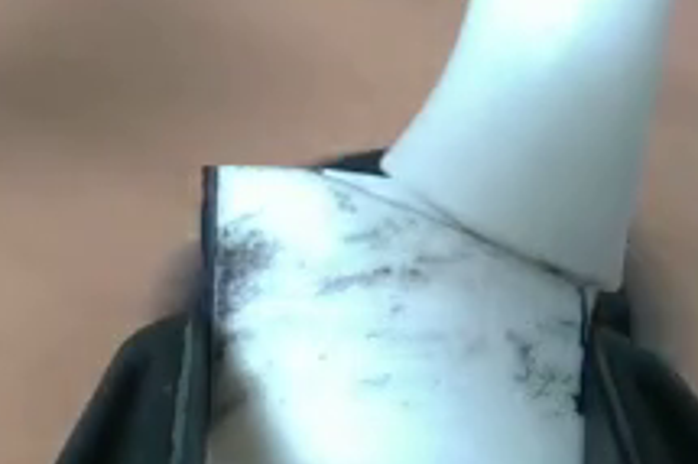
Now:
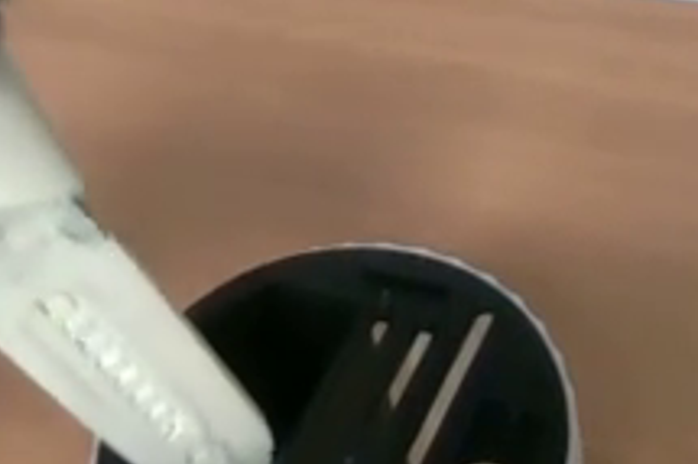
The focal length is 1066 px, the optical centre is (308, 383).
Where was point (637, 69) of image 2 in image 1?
out of view
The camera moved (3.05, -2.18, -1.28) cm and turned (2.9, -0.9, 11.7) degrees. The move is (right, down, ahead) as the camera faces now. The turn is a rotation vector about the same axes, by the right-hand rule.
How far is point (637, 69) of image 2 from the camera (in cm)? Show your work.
In image 1: out of view, so can't triangulate
Depth by eye ≈ 67.0 cm
